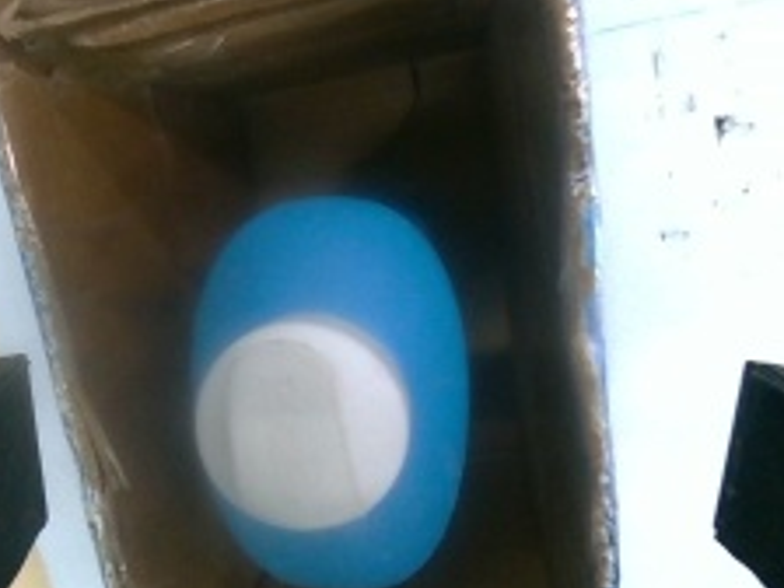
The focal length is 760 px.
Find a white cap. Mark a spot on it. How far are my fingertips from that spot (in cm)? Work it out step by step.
Where the fingertips would meet: at (366, 387), depth: about 11.4 cm
White cap: at (302, 404), depth: about 10.7 cm
Forward = object depth - fingertip depth = 10.7 - 11.4 = -0.7 cm
Right of the fingertips: about -0.9 cm
Down from the fingertips: about 0.2 cm
Distance = sqrt(forward^2 + right^2 + down^2) = sqrt((-0.7)^2 + (-0.9)^2 + 0.2^2) = 1.2 cm
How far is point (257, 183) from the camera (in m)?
0.30
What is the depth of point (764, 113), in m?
0.27
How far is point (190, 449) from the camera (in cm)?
20.0
